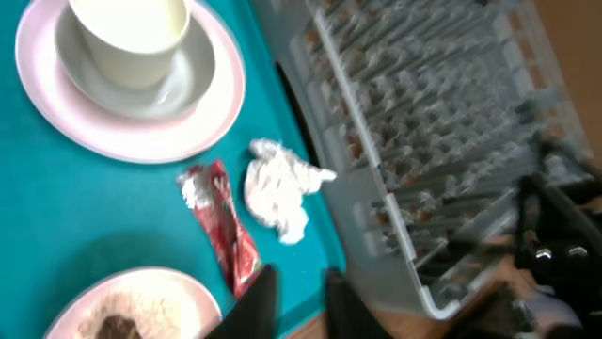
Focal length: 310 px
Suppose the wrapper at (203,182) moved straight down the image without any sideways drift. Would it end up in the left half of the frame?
yes
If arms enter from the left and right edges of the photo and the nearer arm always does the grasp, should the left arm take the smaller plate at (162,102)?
yes
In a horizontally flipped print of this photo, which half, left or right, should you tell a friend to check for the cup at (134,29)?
right
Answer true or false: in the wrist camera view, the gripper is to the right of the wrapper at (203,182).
true
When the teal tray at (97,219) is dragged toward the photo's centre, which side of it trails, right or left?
left
